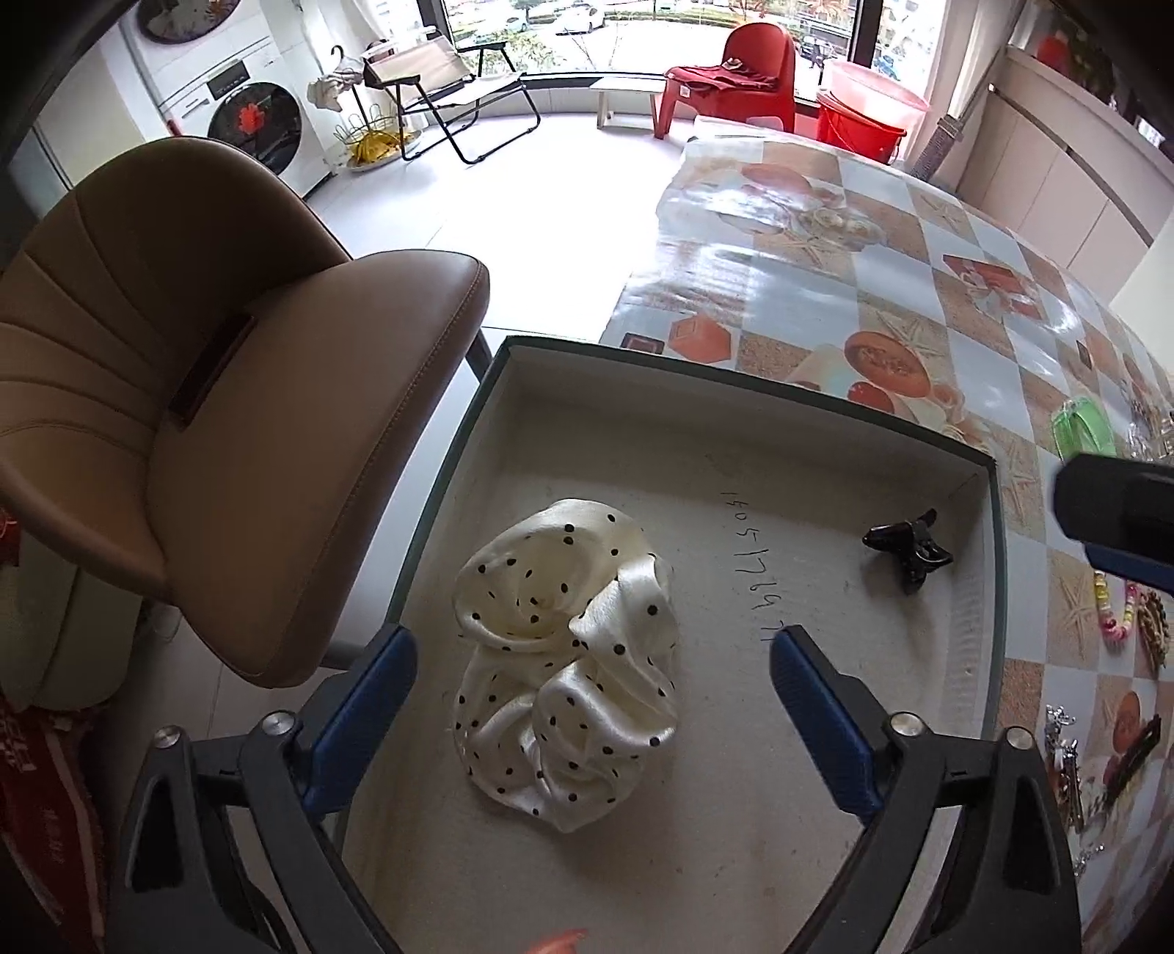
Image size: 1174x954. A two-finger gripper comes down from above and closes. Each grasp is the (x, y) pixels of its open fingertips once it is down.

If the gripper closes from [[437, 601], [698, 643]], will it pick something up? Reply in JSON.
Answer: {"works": true}

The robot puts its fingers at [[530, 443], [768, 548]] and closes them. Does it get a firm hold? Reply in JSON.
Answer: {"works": false, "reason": "misses"}

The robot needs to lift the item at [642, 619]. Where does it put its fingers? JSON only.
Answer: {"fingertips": [[448, 581], [682, 739]]}

